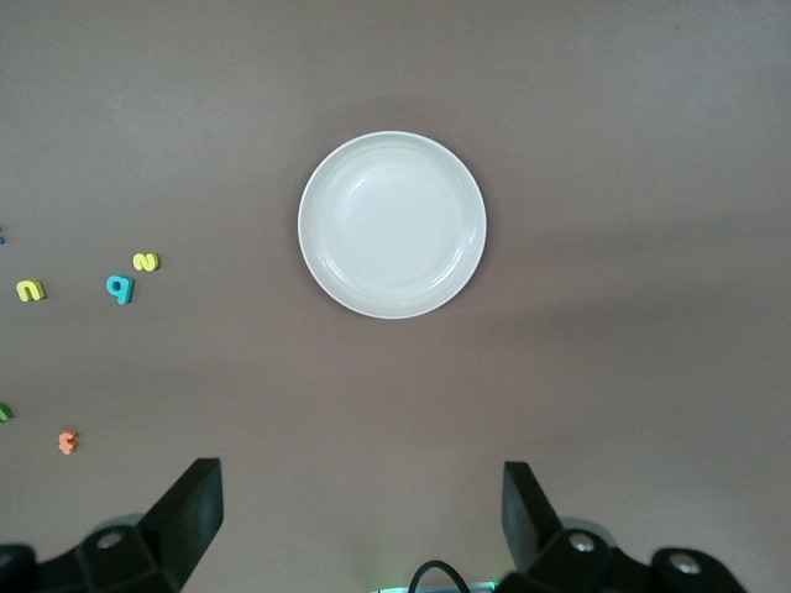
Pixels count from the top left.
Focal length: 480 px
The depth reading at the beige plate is 52.4 cm.
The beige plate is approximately 20.2 cm in width.
